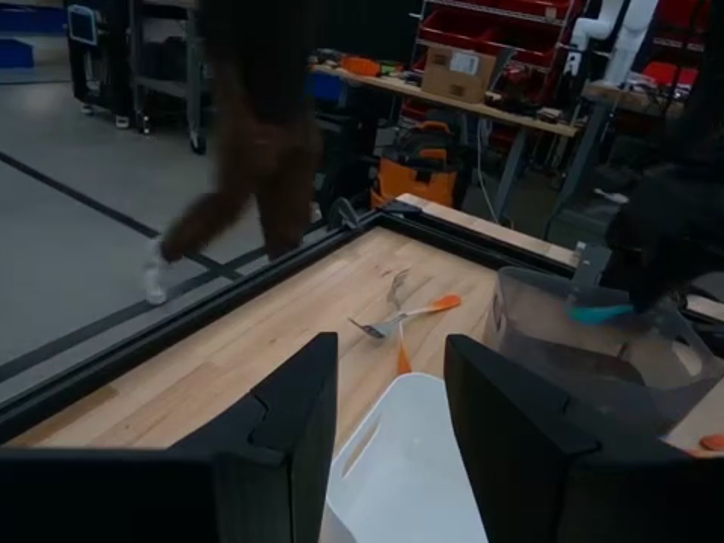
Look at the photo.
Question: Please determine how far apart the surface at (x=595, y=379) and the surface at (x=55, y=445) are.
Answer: 44.8 centimeters.

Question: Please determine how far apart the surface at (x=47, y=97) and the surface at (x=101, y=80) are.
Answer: 74.6 centimeters.

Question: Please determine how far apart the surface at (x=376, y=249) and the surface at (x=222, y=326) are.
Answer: 28.1 centimeters.

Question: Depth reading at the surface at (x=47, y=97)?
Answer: 395.6 centimeters.

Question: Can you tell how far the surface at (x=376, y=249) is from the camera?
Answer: 70.5 centimeters.

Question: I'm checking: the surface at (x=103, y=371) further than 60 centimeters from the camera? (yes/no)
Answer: No.

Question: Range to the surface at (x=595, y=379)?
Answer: 45.2 centimeters.

